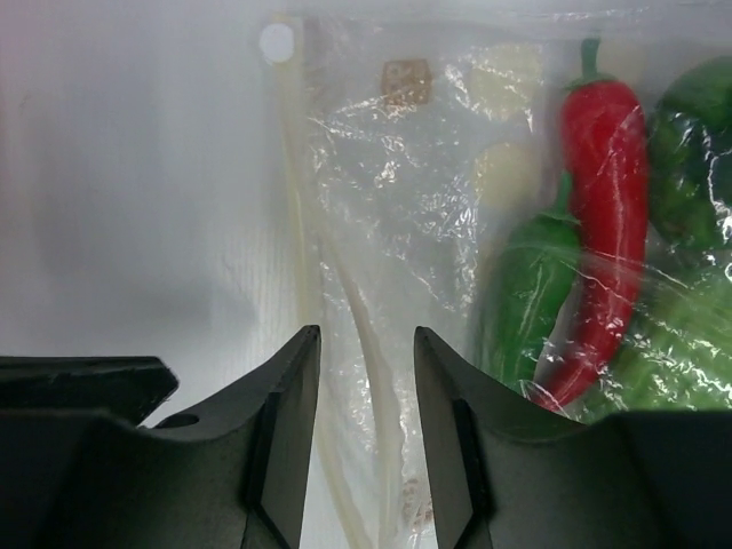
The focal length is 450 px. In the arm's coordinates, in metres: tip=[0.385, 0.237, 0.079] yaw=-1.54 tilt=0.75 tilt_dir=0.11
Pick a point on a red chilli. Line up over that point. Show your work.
Red chilli: at (601, 172)
Where the gripper would land: (378, 302)
Error right in the image ≈ 0.091 m
Error up in the image ≈ 0.056 m
Image right, in the arm's axes = (cos(yaw), sin(yaw)) = (cos(-1.54), sin(-1.54)) = (0.031, -1.000)
Image up, in the arm's axes = (-sin(yaw), cos(yaw)) = (1.000, 0.031)
Move = error right × image right + error up × image up = 0.091 × (0.031, -1.000) + 0.056 × (1.000, 0.031) = (0.059, -0.089) m
Goal = tip + move = (0.385, 0.237) + (0.059, -0.089) = (0.444, 0.148) m
Length of the move = √(0.059² + (-0.089)²) = 0.107 m
Lined up before the move (within 0.02 m)? 0.107 ≥ 0.02, so no
